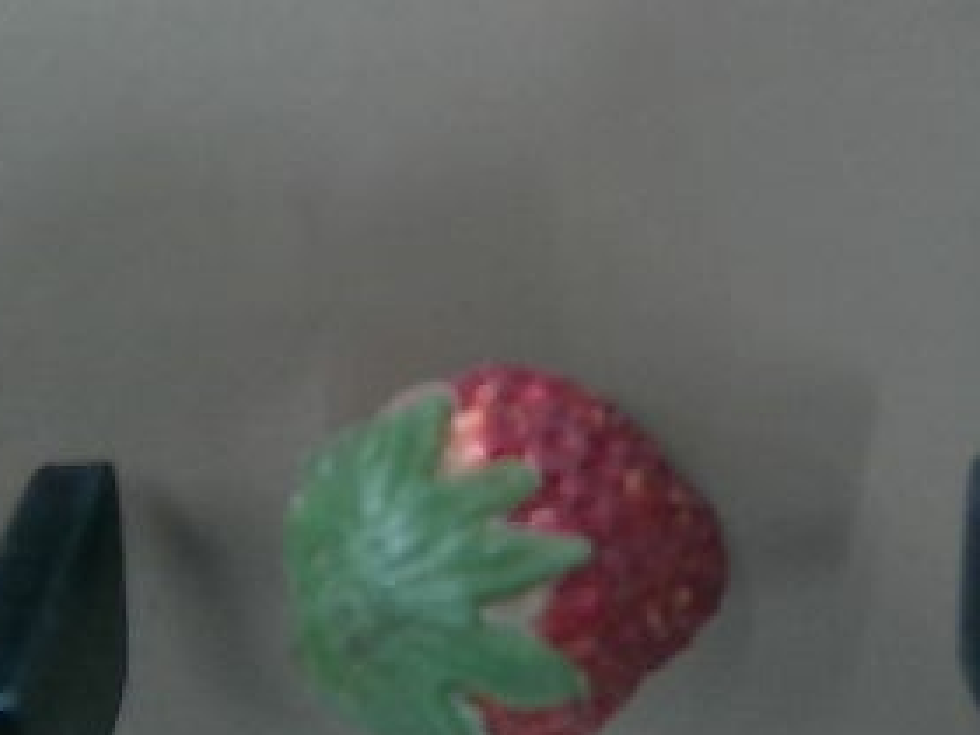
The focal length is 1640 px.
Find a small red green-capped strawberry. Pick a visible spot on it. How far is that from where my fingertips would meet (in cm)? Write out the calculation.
Where the fingertips would meet: pixel (541, 525), depth ≈ 15.9 cm
Small red green-capped strawberry: pixel (502, 551), depth ≈ 13.6 cm
Ahead = object depth − fingertip depth = 13.6 − 15.9 = -2.3 cm
Right of the fingertips ≈ -0.5 cm
Down from the fingertips ≈ -0.4 cm
Distance = √(ahead² + right² + down²) = √((-2.3)² + (-0.5)² + (-0.4)²) = 2.4 cm
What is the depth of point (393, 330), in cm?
14.5
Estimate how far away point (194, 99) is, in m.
0.137
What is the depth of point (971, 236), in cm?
14.6
